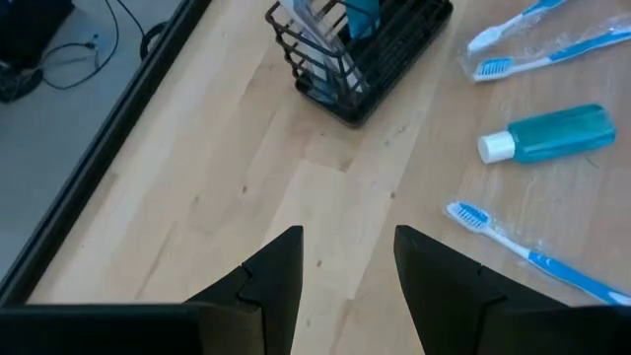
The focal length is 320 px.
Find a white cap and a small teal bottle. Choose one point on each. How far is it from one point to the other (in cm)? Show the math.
White cap: pixel (496, 144), depth ≈ 24.6 cm
Small teal bottle: pixel (566, 132), depth ≈ 24.0 cm
Offset in the image plane ≈ 5.1 cm
Depth offset = 24.6 − 24.0 = 0.6 cm
Total distance = √(offset in the image plane² + depth offset²) = √(5.1² + 0.6²) = 5.1 cm
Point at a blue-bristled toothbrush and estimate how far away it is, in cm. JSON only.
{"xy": [496, 68], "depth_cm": 27.6}
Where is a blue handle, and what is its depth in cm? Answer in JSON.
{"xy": [553, 266], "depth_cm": 22.5}
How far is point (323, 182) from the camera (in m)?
0.289
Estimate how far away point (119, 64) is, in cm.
166.5
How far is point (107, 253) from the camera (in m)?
0.316
